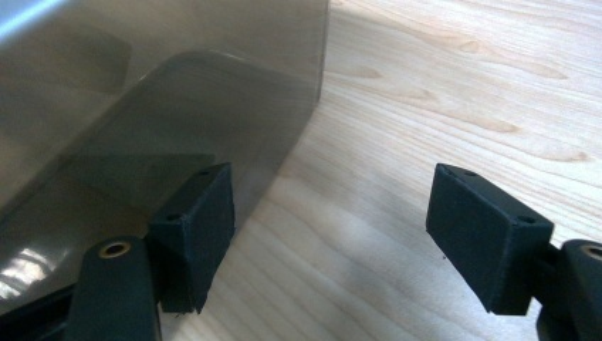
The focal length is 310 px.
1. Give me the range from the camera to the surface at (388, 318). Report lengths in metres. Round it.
I'd say 0.12 metres.
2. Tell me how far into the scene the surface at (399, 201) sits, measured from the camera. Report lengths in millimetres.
The surface at (399, 201) sits about 150 millimetres away.
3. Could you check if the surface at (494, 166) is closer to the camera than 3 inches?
no
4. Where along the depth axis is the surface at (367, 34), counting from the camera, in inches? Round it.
9 inches or so.
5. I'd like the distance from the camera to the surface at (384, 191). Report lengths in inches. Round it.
It's 6 inches away.
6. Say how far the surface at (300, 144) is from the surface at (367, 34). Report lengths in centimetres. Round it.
That's roughly 11 centimetres.
